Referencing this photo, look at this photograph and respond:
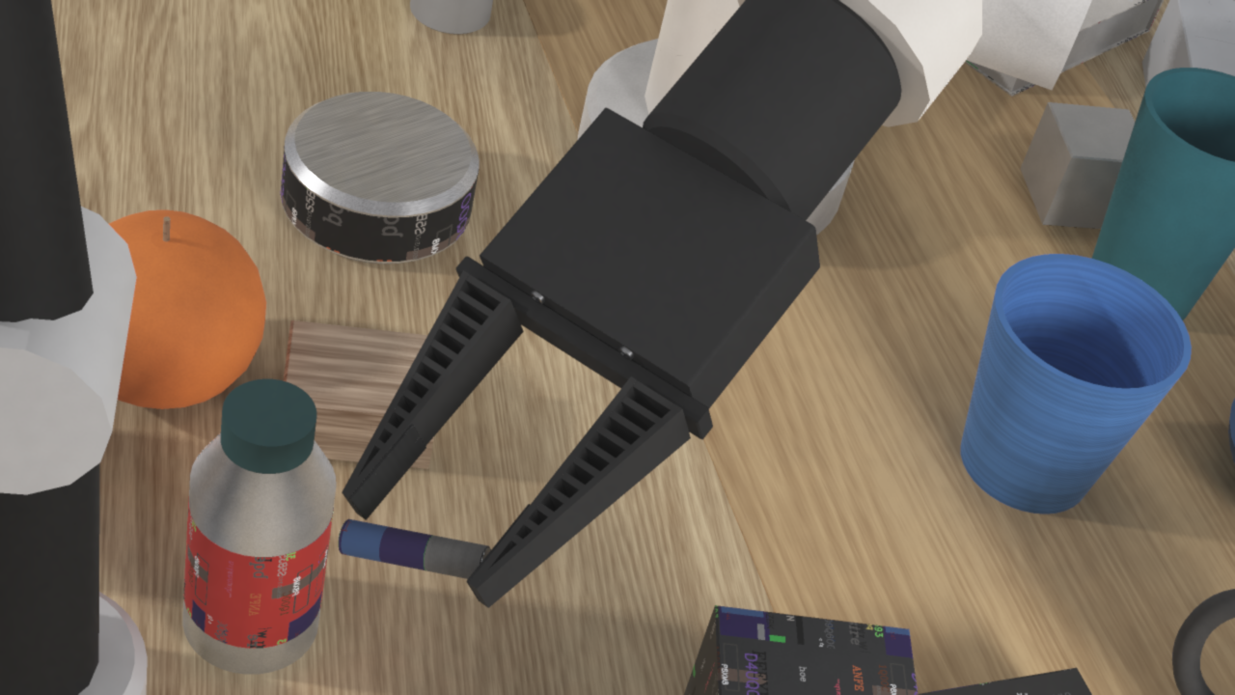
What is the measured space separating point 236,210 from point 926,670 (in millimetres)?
357

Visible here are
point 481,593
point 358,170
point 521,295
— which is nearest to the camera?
point 481,593

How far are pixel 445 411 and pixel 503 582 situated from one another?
0.06m

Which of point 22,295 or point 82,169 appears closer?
point 22,295

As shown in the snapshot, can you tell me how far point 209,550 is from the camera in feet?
2.10

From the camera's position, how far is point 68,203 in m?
0.49

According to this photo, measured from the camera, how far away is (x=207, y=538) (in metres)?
0.64

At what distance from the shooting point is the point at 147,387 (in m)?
0.72

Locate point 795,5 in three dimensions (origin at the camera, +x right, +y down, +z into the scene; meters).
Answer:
(0.055, -0.105, 0.595)

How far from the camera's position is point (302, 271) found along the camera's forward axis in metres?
0.83

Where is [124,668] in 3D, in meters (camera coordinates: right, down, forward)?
(-0.159, 0.104, 0.629)

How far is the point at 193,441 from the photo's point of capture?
0.75 metres

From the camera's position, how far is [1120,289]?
799mm

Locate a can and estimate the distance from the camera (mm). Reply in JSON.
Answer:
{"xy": [378, 177], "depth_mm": 831}

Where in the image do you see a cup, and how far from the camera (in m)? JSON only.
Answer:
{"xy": [1050, 413], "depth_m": 0.759}

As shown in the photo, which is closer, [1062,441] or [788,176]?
[788,176]

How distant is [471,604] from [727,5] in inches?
11.20

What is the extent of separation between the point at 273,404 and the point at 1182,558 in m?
0.39

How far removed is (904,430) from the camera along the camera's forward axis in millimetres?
828
